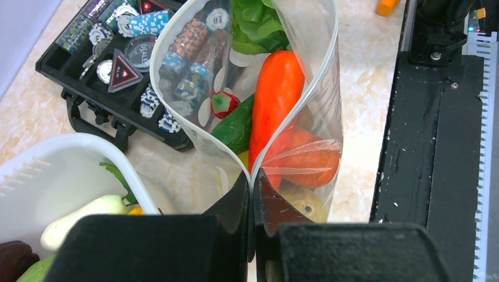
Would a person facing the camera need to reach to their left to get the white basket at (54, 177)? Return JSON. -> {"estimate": "no"}
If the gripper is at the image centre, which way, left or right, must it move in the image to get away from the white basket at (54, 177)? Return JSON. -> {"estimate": "right"}
